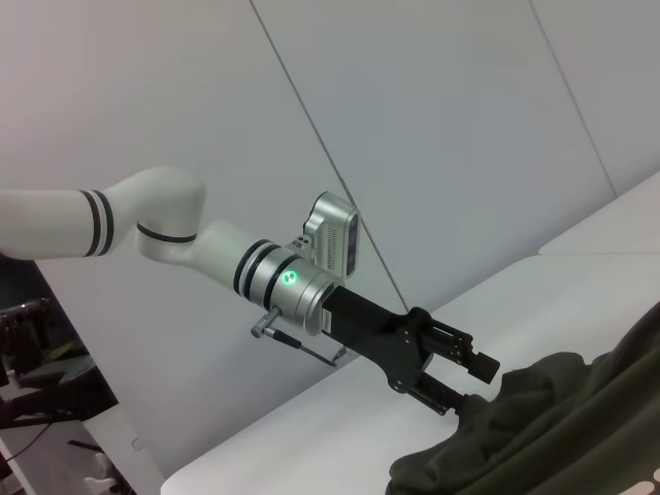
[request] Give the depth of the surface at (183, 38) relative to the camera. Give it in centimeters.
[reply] Close to 80.6 centimeters.
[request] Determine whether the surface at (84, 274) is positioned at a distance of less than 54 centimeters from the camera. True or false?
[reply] False.
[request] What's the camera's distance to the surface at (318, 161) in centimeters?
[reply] The depth is 86.3 centimeters.
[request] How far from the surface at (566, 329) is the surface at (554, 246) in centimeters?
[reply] That's roughly 30.8 centimeters.
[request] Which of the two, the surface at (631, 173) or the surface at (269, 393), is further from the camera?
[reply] The surface at (631, 173) is further.
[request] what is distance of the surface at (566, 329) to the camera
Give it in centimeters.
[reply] Around 60.8 centimeters.
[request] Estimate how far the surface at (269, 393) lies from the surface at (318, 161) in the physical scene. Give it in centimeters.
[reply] roughly 32.3 centimeters
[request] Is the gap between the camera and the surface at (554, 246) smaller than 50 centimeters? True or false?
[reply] False.
